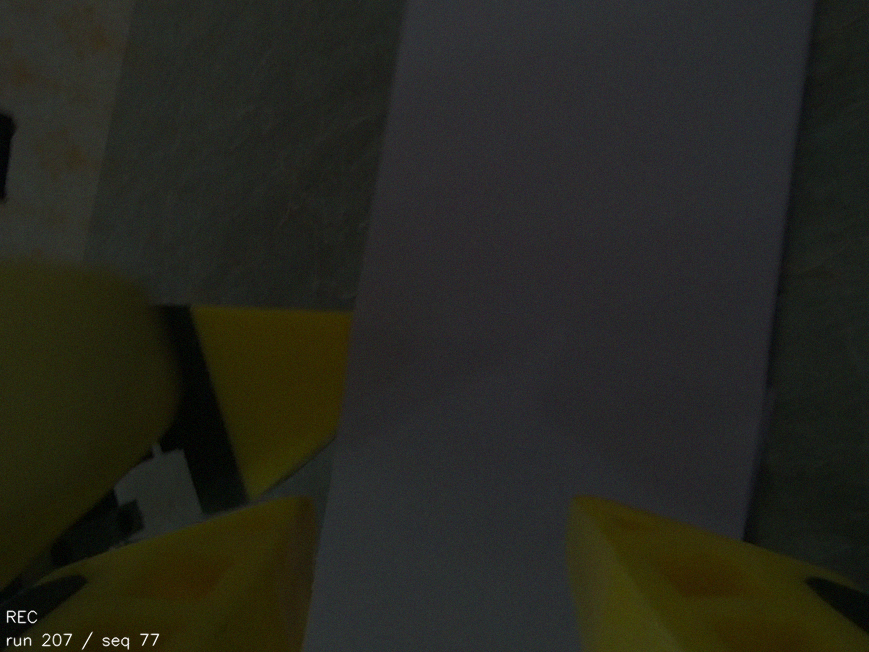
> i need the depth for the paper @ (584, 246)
136 millimetres
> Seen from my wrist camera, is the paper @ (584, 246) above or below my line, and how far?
30 millimetres up
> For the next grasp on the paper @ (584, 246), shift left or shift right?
right
